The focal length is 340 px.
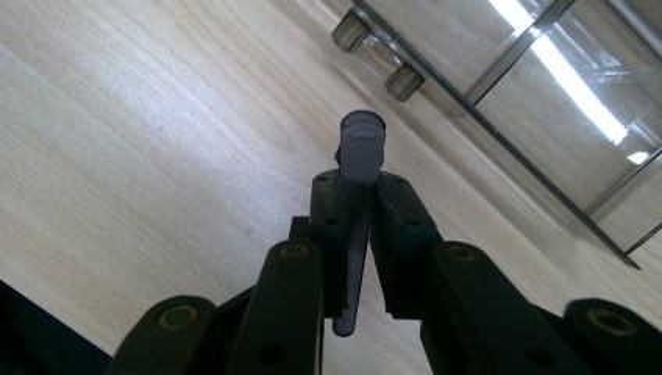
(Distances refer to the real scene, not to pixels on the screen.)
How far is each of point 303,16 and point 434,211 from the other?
94mm

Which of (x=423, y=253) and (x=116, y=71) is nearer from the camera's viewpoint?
(x=423, y=253)

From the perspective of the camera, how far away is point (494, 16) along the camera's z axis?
0.13 meters

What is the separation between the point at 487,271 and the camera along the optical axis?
2.55 inches

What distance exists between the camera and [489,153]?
13.8 cm

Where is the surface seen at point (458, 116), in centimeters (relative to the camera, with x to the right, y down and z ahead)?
(5.1, -2.8, 13.5)

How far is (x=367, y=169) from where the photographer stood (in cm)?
8.9

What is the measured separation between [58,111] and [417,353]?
0.621 ft

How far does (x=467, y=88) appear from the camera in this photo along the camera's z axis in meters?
0.13

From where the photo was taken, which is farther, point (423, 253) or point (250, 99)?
point (250, 99)

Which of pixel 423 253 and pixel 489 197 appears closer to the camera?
pixel 423 253

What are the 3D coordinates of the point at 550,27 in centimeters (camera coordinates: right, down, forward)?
(8.3, -6.0, 12.7)

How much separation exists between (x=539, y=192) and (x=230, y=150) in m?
0.13

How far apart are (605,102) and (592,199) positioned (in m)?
0.04

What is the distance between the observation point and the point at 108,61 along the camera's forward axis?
0.14 meters

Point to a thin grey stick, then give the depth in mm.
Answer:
(356,205), 93 mm

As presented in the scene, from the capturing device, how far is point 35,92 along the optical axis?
5.44 inches

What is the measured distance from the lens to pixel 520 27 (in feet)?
0.42
